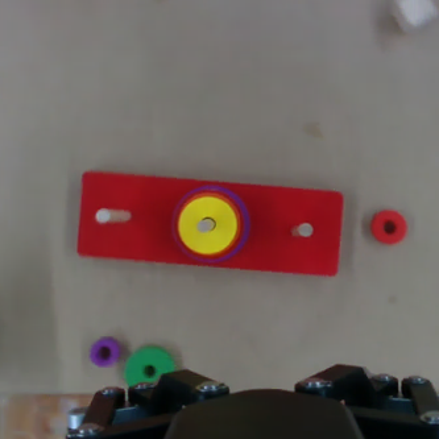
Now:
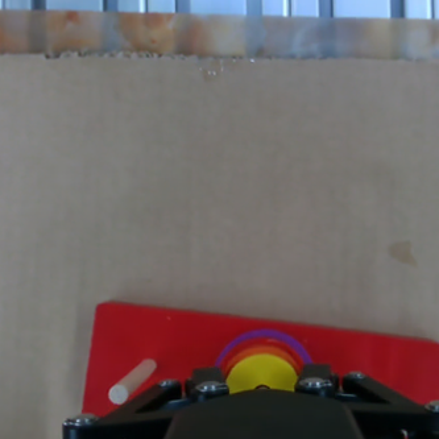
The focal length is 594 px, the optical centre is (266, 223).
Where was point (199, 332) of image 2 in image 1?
[161, 191]
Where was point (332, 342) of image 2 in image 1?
[260, 194]
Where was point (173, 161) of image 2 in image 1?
[135, 65]
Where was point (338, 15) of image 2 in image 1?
out of view
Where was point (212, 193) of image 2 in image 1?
[167, 88]
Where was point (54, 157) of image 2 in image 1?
[44, 64]
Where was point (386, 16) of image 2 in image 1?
out of view
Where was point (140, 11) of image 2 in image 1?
out of view
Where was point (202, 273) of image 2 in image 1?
[162, 150]
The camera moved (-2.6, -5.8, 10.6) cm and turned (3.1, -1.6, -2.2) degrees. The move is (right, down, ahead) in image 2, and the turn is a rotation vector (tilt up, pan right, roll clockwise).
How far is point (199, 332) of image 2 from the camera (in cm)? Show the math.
Same point in image 1: (161, 191)
Lens distortion: small
Without the rotation = (161, 191) rotated by (-3.1, 1.6, 2.2) degrees = (179, 220)
Shift in y = 220 - 332 = -112 px
Pixels from centre = 220 - 223 = -3 px
Depth = (focal length · move down - pixels from centre · move ahead) / shift = (594 · (-5.8) - (-3) · 10.6) / (-112) = (-3445.2 - (-31.8)) / (-112) = -3413.4 / (-112) = 30.5 cm
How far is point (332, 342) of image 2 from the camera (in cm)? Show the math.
Same point in image 1: (260, 194)
Lens distortion: small
Without the rotation = (260, 194) rotated by (-3.1, 1.6, 2.2) degrees = (277, 226)
Shift in y = 226 - 342 = -116 px
Pixels from centre = 226 - 223 = 3 px
Depth = (focal length · move down - pixels from centre · move ahead) / shift = (594 · (-5.8) - 3 · 10.6) / (-116) = (-3445.2 - 31.8) / (-116) = -3477 / (-116) = 30.0 cm
